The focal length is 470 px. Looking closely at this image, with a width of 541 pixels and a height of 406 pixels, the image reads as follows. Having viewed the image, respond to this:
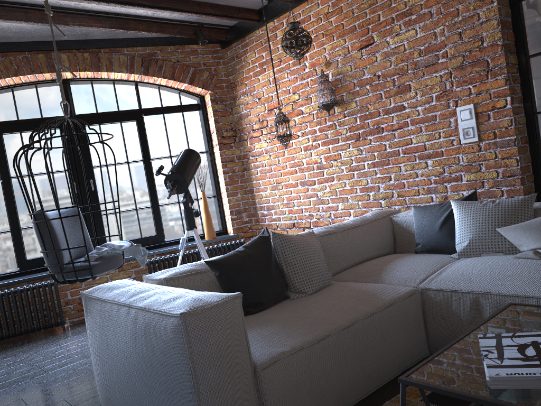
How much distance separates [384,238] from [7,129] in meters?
3.79

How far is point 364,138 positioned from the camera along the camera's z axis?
13.0 feet

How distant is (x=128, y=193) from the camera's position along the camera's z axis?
4108cm

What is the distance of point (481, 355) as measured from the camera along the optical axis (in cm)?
142

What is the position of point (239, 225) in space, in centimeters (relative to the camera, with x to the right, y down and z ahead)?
(-35, 22, 527)

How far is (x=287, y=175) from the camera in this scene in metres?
4.76

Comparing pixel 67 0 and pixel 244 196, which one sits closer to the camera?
pixel 67 0

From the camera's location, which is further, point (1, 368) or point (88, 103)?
point (88, 103)

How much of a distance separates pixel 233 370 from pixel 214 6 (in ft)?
11.8

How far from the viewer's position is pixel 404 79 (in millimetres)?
3585

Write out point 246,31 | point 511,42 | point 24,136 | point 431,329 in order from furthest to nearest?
point 24,136 → point 246,31 → point 511,42 → point 431,329

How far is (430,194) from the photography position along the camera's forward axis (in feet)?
11.7

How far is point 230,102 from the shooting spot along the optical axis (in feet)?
17.2

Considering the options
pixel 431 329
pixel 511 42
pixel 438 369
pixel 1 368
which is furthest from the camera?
pixel 1 368

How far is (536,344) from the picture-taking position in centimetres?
135

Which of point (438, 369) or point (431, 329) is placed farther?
point (431, 329)

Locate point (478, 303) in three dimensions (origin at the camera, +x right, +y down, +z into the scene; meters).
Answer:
(0.98, 0.46, 2.20)

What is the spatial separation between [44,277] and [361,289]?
3303 mm

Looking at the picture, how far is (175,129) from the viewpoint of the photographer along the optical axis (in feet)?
138

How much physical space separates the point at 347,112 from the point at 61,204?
39585 millimetres

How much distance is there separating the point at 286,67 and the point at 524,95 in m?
2.15

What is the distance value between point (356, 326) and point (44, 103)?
42.4 m

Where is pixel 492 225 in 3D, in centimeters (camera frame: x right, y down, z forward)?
(127, 11, 269)
